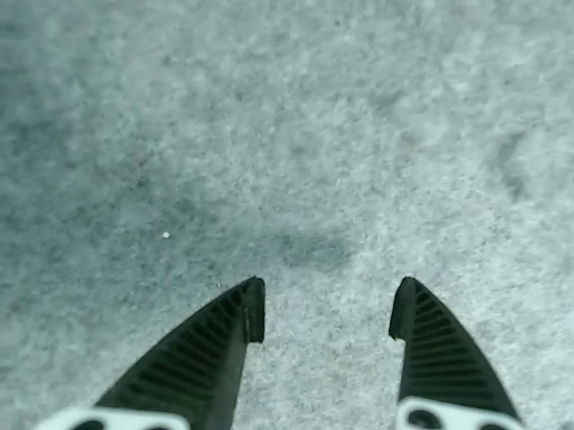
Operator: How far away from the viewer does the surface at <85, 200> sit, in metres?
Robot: 0.126 metres
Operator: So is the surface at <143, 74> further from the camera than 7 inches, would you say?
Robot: No
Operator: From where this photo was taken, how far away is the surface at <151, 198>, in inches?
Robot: 5.0 inches
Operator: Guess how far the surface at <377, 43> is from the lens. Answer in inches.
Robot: 5.0 inches
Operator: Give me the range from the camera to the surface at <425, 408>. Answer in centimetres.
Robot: 7.4 centimetres
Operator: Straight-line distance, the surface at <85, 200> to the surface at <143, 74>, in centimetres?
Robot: 4.2 centimetres
